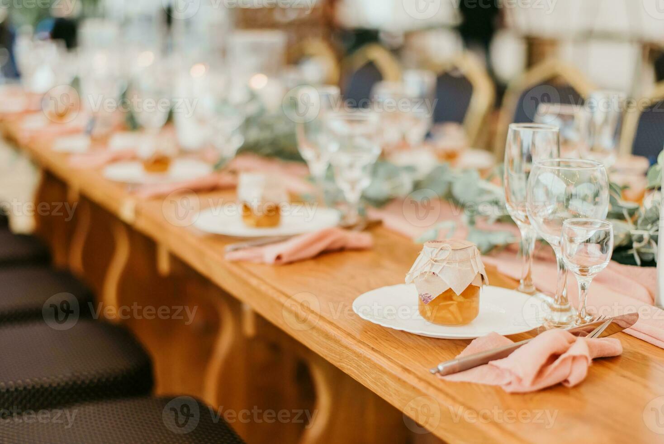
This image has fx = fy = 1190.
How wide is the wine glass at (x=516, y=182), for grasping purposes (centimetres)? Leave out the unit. 6.5
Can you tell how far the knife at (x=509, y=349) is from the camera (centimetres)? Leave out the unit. 114.3
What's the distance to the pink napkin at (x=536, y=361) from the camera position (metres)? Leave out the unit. 1.101
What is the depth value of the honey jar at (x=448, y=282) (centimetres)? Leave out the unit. 120.7
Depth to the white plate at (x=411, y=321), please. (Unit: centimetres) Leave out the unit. 123.8
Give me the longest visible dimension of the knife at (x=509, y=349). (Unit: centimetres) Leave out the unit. 20.5
